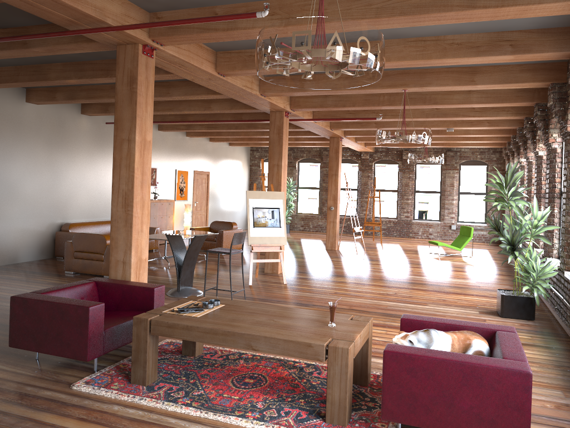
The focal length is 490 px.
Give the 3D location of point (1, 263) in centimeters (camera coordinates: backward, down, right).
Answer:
(-923, 135, -530)

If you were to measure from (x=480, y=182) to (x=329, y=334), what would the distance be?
1478 centimetres

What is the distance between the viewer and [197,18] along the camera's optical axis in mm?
4248

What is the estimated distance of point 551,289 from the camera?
23.7 ft

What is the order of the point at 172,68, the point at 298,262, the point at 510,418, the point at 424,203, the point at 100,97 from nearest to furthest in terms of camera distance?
1. the point at 510,418
2. the point at 172,68
3. the point at 100,97
4. the point at 298,262
5. the point at 424,203

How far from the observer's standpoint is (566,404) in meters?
3.85

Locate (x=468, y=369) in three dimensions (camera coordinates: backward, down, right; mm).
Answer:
(-2968, 1070, 1107)

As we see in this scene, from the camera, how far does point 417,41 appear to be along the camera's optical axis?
563cm

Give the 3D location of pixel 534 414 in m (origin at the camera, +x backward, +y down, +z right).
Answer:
(-3.65, 1.65, 1.85)

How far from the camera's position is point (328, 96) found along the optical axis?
29.6ft

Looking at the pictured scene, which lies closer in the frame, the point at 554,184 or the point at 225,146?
the point at 554,184

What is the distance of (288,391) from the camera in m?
3.86

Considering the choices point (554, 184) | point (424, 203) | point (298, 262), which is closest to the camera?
point (554, 184)

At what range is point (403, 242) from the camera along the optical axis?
53.4 feet

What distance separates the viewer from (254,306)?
4381 mm

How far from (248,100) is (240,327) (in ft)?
17.1

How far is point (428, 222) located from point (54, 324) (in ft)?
48.9

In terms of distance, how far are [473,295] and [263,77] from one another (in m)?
6.26

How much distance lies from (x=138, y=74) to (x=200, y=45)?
1.21 metres

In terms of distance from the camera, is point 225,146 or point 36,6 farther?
point 225,146

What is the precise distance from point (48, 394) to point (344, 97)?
6758 millimetres

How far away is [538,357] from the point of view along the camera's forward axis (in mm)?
4975

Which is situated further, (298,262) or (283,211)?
(298,262)
